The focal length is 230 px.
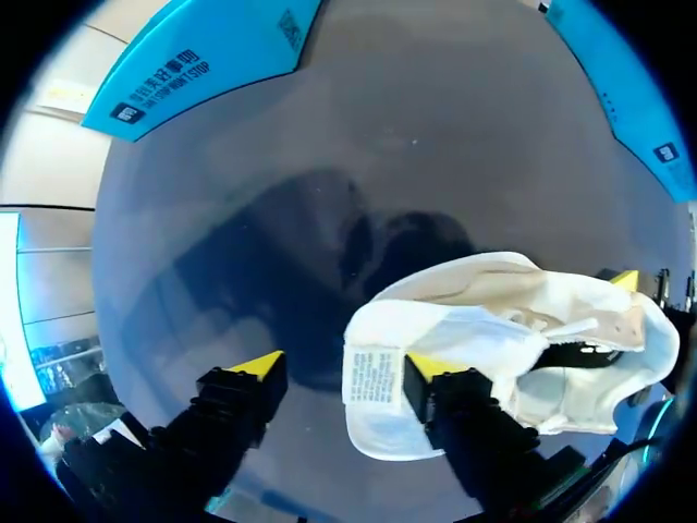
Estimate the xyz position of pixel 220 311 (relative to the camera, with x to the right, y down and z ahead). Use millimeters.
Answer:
(-123, 43, 198)

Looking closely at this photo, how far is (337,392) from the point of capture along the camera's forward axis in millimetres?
178

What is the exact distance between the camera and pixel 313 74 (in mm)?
167

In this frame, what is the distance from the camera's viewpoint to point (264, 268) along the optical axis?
0.607 feet

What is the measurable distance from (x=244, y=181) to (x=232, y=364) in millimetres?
180

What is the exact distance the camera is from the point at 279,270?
0.182 m

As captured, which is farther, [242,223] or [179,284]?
[179,284]

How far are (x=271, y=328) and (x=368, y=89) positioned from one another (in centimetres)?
22.7

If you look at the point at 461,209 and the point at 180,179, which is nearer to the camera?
the point at 461,209

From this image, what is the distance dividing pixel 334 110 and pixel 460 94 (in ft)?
0.373

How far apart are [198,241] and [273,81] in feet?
0.614

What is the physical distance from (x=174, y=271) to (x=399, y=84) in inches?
11.86

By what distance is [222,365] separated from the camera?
203 mm

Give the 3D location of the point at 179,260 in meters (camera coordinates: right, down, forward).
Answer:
(-0.188, -0.007, 0.209)

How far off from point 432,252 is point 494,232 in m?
0.053

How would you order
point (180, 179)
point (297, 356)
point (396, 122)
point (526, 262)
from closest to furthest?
point (526, 262)
point (396, 122)
point (297, 356)
point (180, 179)

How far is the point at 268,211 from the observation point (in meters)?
0.181

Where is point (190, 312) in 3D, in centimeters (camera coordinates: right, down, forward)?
(-17.3, 5.0, 20.9)

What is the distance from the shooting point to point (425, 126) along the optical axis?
5.95 inches

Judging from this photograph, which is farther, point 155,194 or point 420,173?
point 155,194

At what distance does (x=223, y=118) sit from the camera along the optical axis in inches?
7.46

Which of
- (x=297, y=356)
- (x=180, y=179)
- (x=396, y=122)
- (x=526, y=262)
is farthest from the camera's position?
(x=180, y=179)

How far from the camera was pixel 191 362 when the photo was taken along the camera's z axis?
216mm
